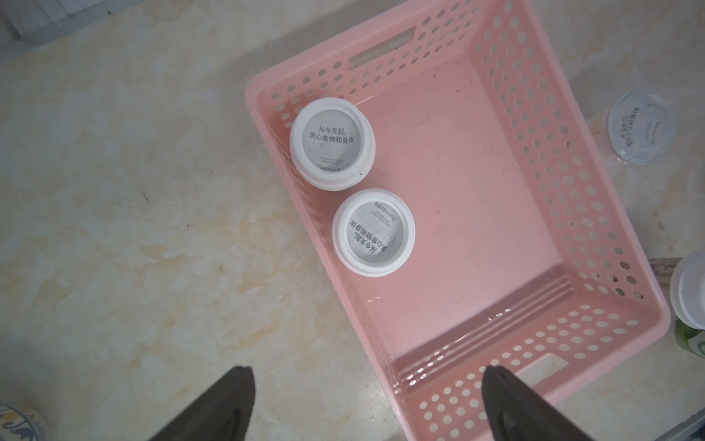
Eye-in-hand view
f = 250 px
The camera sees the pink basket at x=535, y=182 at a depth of 27.4 cm.
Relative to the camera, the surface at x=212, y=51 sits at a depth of 27.1 cm.
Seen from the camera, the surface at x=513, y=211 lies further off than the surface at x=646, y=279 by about 7.3 cm.
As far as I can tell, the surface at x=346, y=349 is 27.6 cm from the camera.
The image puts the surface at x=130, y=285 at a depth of 26.1 cm.
